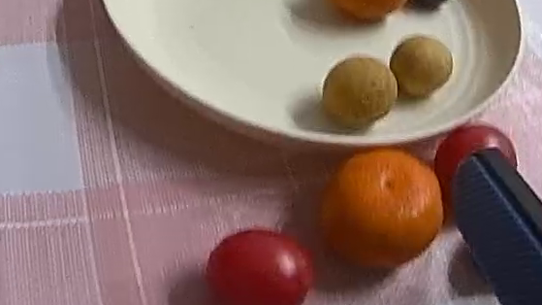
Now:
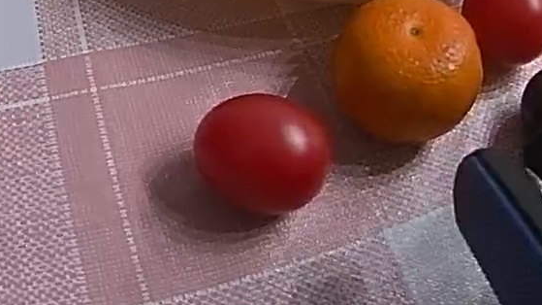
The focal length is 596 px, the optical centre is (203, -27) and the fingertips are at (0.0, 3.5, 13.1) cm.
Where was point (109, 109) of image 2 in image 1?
[137, 231]
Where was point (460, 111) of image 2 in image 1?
[421, 246]
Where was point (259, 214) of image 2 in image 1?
out of view
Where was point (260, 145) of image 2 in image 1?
[258, 266]
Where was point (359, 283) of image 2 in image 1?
out of view
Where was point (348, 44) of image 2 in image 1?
[334, 190]
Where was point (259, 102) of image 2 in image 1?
[259, 234]
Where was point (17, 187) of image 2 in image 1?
[61, 288]
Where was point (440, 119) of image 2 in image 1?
[405, 252]
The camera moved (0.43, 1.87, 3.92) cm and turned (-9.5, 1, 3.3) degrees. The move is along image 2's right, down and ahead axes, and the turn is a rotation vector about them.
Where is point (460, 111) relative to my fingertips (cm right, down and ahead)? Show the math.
Match in image 1: (421, 246)
Lens distortion: too large to triangulate
Depth by eye ≈ 13.8 cm
Right of the camera ≈ 6.5 cm
Down from the camera ≈ 3.5 cm
Offset = (right, down, depth) - fingertips = (6.5, 3.5, 13.8) - (0.0, 3.5, 13.1) = (6.5, 0.0, 0.7) cm
Would the fingertips close on that exact spot? no
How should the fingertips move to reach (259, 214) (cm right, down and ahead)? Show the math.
Match in image 1: out of view, so can't triangulate
Depth by eye ≈ 13.1 cm
Right of the camera ≈ 1.3 cm
Down from the camera ≈ 5.6 cm
Offset = (right, down, depth) - fingertips = (1.3, 5.6, 13.1) - (0.0, 3.5, 13.1) = (1.3, 2.1, 0.0) cm
Would the fingertips close on that exact spot? no
